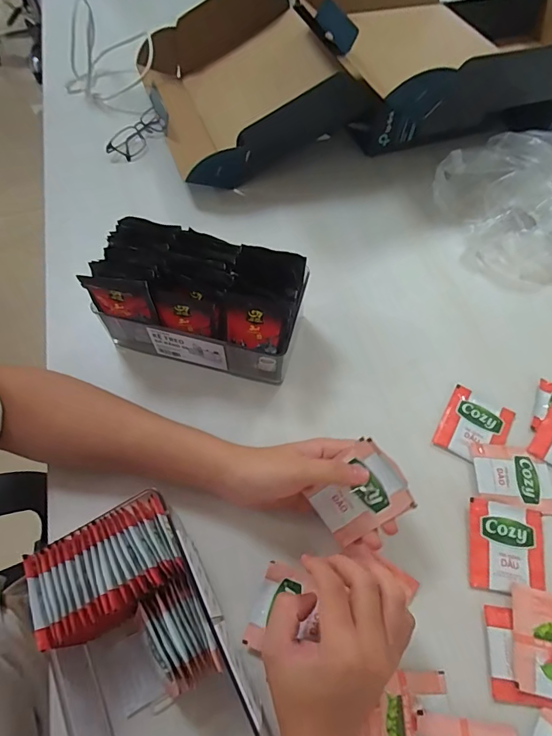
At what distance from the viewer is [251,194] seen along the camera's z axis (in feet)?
2.012

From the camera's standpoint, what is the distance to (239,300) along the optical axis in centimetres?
40.5

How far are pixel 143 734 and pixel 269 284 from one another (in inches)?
14.91

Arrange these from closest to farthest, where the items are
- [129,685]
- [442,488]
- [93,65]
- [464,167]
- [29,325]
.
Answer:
[129,685], [442,488], [464,167], [93,65], [29,325]

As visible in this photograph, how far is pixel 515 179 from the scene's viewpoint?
557 mm

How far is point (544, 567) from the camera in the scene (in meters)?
0.376

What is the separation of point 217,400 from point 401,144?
498 mm

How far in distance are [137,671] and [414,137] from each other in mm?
743

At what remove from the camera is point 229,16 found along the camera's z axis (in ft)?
2.336

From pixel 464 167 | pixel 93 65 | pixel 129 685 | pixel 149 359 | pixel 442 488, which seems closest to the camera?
pixel 129 685

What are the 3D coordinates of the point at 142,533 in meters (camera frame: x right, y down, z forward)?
(-0.102, 0.126, 0.324)

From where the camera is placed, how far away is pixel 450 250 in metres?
0.566

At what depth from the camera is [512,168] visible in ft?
1.840

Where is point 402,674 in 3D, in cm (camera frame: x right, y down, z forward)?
(10.0, 24.3, 33.5)

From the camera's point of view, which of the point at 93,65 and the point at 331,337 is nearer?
the point at 331,337

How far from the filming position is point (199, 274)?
41.6 centimetres

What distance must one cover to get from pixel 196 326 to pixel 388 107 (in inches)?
16.85

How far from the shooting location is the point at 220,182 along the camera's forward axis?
0.608 meters

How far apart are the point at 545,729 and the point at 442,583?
0.375ft

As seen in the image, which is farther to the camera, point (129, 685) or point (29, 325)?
point (29, 325)

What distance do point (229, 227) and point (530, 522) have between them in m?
0.502

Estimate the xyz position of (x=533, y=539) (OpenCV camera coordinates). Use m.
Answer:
(0.234, 0.156, 0.383)

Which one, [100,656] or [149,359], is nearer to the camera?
[100,656]
